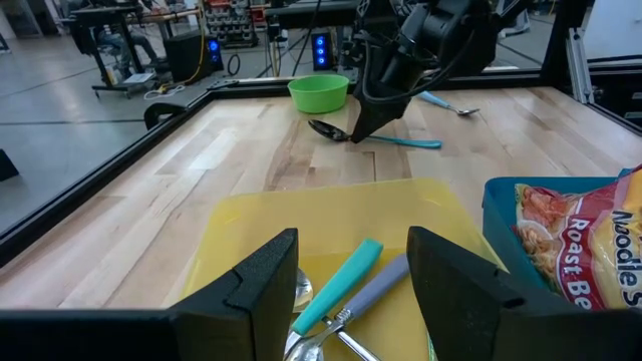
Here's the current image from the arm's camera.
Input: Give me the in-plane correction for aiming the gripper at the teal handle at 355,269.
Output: Move 0.014 m to the right and 0.094 m down to align with the teal handle at 355,269.
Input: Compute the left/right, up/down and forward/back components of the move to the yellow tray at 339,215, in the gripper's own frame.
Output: In the gripper's frame, the offset from the fingertips to the yellow tray at 339,215 is 0.002 m to the right, 0.062 m down and 0.150 m forward.
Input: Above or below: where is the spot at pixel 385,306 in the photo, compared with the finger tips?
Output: In the photo, the spot at pixel 385,306 is below the finger tips.
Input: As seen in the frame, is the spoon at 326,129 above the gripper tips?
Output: Yes.
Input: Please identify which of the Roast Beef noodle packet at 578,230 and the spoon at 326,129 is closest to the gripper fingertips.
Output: That's the Roast Beef noodle packet.
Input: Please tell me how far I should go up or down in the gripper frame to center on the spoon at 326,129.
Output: The TCP, moving up or down in the end effector's frame to center on the spoon at 326,129, needs to go 0.042 m down.
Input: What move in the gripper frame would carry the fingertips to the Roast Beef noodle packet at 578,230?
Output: The hand-frame displacement from the fingertips to the Roast Beef noodle packet at 578,230 is 0.134 m to the right, 0.032 m down and 0.067 m forward.
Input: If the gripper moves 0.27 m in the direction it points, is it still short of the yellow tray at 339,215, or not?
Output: No
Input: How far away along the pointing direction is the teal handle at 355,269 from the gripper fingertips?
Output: 0.120 m in the pointing direction.
